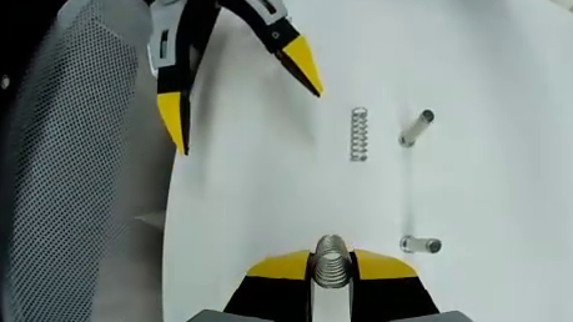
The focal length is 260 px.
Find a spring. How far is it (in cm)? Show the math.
Pixel: (357, 114)
Edges: (358, 107), (358, 160)
Size in the image = 160 - 107 = 53 px
Physical size: about 5.4 cm
Depth = focal length * physical size / size in the image = 260 * 5.4 / 53 = 26.5 cm
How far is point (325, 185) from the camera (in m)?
0.24
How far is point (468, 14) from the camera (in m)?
0.34
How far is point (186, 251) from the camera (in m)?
0.21
